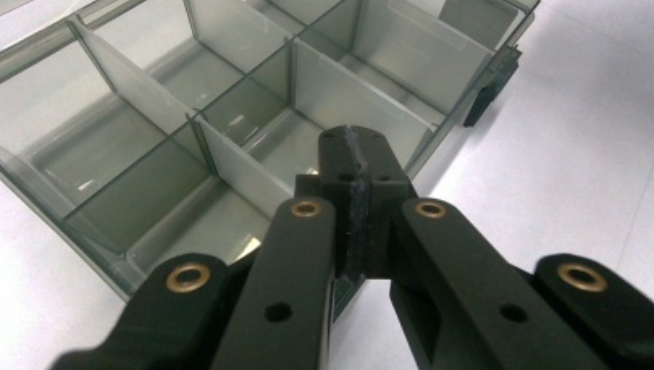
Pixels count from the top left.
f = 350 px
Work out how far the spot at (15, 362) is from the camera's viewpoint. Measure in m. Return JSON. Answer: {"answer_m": 0.113}
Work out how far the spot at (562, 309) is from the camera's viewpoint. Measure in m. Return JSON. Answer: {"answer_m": 0.046}
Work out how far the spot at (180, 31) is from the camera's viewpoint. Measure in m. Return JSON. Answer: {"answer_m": 0.181}
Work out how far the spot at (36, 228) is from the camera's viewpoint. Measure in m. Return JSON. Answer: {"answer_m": 0.133}
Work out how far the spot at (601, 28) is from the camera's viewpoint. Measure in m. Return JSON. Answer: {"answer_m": 0.219}
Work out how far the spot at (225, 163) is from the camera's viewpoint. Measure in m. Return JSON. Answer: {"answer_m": 0.125}
